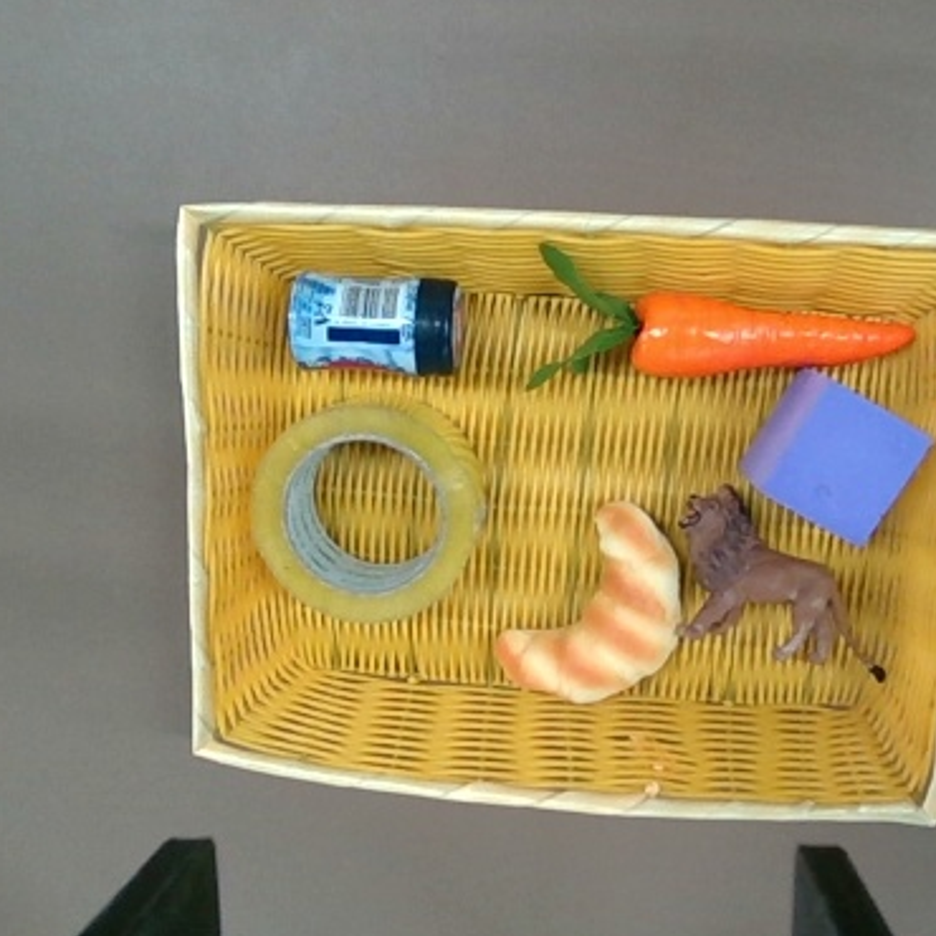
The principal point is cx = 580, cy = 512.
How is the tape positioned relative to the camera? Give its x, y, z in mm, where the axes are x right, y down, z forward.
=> (-125, 36, 500)
